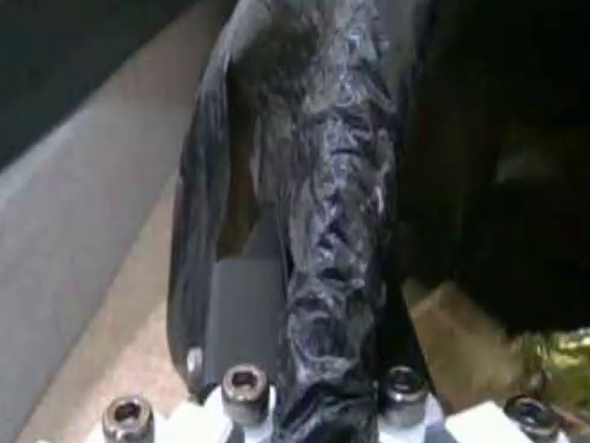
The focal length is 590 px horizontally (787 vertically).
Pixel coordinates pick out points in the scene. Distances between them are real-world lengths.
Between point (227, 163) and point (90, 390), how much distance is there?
0.48 metres

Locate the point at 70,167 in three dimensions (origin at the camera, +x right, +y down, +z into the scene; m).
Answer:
(-0.227, -0.041, 0.576)

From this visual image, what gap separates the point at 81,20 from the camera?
55.0cm

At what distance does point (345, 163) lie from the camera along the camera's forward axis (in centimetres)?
10.2

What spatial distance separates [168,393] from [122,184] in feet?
0.67

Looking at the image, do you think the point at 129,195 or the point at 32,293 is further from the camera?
the point at 129,195

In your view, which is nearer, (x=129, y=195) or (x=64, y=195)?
(x=64, y=195)

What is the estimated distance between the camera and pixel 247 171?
0.15 metres

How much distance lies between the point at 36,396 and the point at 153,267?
0.610ft

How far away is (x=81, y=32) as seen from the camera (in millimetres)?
552

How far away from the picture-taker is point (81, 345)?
618mm

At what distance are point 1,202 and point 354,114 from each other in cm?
47.2

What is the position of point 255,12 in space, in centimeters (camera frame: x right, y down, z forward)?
(-1.0, -4.0, 15.1)

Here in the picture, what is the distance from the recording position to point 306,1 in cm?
14.1

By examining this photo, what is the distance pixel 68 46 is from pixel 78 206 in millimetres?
126

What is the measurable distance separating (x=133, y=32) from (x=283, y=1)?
1.732 ft

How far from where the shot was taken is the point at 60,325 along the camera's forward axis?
584 millimetres

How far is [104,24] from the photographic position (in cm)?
58.2

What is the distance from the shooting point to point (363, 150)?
10.3 cm

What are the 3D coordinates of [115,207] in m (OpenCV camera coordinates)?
(-0.207, -0.012, 0.663)
